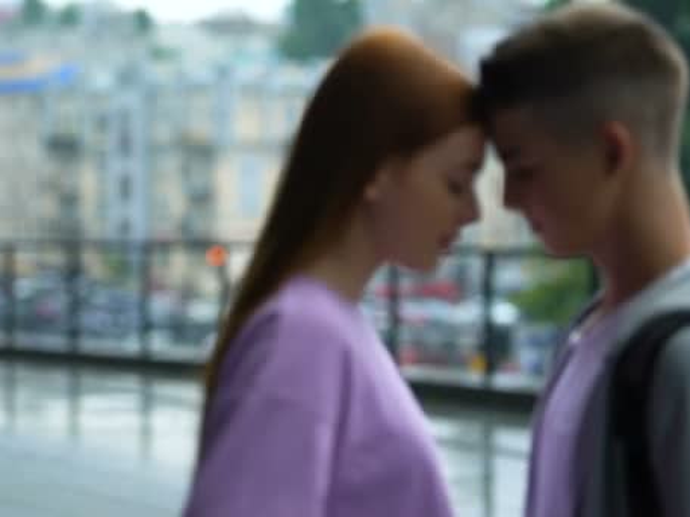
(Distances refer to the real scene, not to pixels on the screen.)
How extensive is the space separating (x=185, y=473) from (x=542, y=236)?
466 centimetres

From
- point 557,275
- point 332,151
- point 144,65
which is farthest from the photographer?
point 144,65

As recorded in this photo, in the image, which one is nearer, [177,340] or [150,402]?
[150,402]

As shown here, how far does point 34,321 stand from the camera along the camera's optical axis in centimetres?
1140

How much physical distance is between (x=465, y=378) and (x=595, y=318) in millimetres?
6792

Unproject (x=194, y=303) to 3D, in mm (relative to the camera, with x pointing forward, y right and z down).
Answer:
(10118, -970, 288)

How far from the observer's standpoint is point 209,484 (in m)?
0.87

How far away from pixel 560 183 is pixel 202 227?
1237 inches

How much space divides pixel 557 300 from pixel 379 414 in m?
21.4

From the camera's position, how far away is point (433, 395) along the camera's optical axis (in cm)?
787

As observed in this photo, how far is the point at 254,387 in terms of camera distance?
87cm

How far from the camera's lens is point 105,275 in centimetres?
1131

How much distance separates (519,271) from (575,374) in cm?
732

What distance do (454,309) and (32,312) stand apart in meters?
4.29

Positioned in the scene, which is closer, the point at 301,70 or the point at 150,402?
the point at 150,402

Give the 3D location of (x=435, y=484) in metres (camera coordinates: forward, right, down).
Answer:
(0.93, 0.05, 0.13)

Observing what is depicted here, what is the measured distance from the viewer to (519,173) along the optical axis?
1.01 m

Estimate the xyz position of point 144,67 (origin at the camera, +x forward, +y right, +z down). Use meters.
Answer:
(31.51, -4.02, -3.84)

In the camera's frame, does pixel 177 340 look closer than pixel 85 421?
No

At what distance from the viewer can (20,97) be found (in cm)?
3308

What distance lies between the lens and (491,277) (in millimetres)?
7913

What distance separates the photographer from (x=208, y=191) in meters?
29.6

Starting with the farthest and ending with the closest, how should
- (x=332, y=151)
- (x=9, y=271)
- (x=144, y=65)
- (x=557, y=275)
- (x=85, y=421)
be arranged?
(x=144, y=65)
(x=557, y=275)
(x=9, y=271)
(x=85, y=421)
(x=332, y=151)
